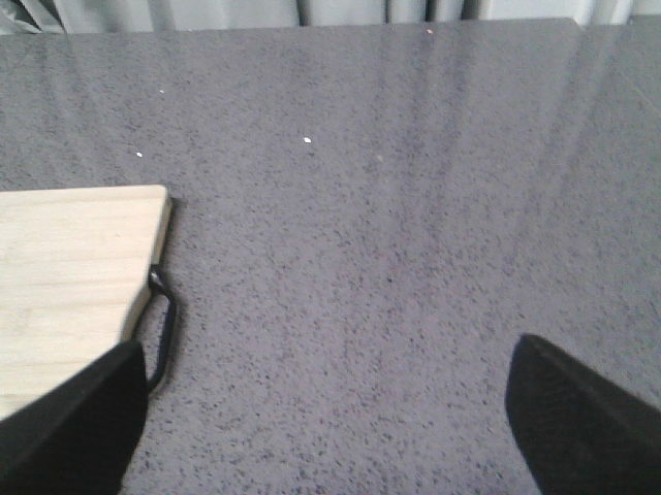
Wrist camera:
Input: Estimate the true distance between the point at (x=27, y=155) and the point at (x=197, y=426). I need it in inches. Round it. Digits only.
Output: 13
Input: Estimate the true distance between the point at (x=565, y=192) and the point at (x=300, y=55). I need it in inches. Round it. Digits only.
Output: 13
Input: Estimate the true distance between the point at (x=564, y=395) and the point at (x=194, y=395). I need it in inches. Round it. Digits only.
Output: 10
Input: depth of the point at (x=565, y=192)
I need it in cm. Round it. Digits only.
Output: 42
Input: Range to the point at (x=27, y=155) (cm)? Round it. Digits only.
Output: 46
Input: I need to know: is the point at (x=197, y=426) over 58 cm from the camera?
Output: no
